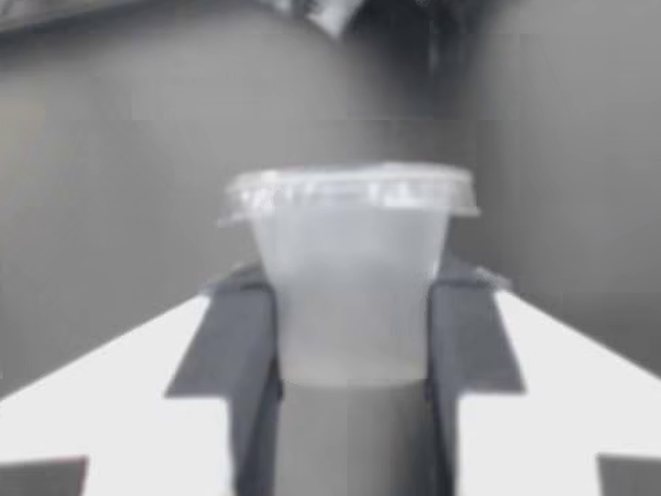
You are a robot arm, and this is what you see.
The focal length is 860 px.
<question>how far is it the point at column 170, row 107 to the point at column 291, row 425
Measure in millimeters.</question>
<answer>approximately 258 mm</answer>
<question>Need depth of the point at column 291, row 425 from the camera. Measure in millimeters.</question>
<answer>approximately 327 mm</answer>
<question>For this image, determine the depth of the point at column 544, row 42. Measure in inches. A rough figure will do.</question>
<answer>approximately 18 in</answer>
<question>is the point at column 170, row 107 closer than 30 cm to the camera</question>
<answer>no</answer>
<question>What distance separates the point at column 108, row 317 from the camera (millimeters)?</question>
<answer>approximately 393 mm</answer>
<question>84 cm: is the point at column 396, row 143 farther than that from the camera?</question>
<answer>no</answer>
